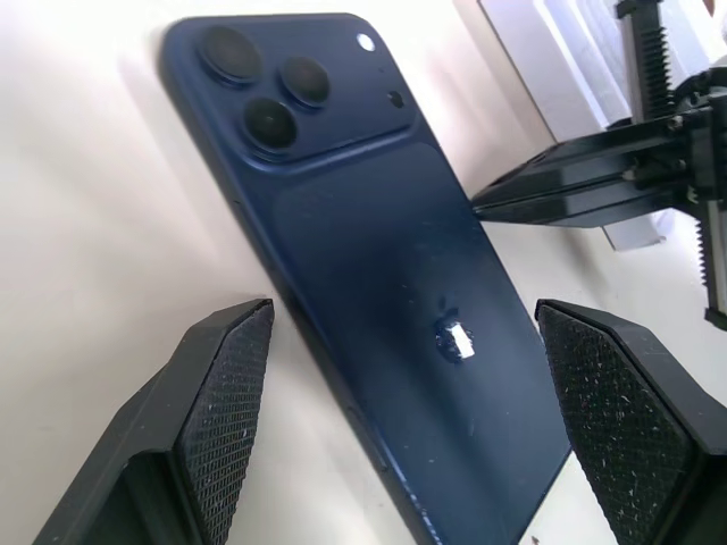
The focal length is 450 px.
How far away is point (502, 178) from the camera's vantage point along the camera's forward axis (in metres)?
0.150

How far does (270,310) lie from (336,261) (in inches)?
0.81

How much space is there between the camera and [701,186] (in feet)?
0.461

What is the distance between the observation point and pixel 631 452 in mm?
68

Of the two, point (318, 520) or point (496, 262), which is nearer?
point (318, 520)

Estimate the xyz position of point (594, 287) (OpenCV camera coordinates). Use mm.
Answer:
(110, 6, 213)

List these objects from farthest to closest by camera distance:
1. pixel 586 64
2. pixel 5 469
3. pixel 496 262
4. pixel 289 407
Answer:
pixel 586 64 → pixel 496 262 → pixel 289 407 → pixel 5 469

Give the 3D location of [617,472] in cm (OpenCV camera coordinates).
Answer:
(4.1, 3.2, 7.2)

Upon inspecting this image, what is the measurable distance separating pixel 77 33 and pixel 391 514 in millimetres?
135

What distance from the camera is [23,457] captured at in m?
0.077

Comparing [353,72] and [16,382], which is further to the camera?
[353,72]

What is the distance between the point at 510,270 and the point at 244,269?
0.356ft

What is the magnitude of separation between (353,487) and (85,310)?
0.071 m

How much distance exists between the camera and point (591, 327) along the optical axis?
0.261 feet

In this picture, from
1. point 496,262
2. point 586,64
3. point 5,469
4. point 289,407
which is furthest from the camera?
point 586,64

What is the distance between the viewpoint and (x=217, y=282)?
0.101 meters

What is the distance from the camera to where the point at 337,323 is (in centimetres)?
10.7

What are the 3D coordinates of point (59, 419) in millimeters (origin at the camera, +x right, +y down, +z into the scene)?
(-55, 26, 80)

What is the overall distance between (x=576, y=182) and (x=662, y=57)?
0.056 metres

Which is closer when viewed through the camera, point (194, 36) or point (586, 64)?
point (194, 36)

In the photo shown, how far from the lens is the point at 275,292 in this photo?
0.108 meters

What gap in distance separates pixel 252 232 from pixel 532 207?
9.2cm

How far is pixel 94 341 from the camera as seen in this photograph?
86mm
